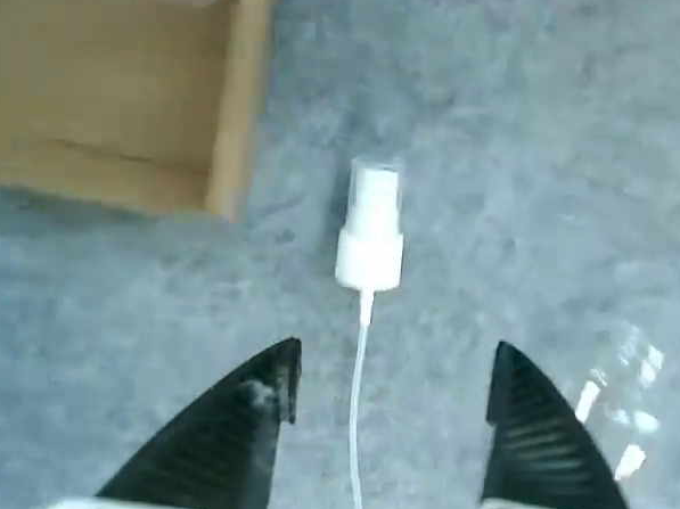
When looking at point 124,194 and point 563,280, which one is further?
point 563,280

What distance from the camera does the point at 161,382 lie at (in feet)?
0.69

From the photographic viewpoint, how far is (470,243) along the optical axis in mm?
185

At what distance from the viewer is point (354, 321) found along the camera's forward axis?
0.20 meters

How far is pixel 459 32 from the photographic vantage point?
0.17 meters

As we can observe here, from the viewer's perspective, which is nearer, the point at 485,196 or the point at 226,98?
the point at 226,98

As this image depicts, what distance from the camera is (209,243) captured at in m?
0.19

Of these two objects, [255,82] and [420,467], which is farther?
[420,467]

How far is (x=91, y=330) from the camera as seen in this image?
20.2 centimetres

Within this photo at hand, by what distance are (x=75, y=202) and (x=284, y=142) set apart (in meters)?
0.08

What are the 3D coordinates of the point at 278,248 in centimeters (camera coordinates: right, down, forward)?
(-2.3, -0.2, 18.9)

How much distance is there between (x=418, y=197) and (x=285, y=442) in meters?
0.12

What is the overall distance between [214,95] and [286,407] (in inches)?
4.36

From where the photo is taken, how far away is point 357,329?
0.20 metres

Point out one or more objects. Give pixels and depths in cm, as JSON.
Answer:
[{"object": "counter", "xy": [521, 123], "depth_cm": 17.3}, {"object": "cardboard box", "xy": [112, 100], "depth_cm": 17.4}]

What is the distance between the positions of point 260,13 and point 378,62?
53mm

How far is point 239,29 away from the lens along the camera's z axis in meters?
0.13

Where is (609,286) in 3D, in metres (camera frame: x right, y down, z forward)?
(0.100, 0.012, 0.189)
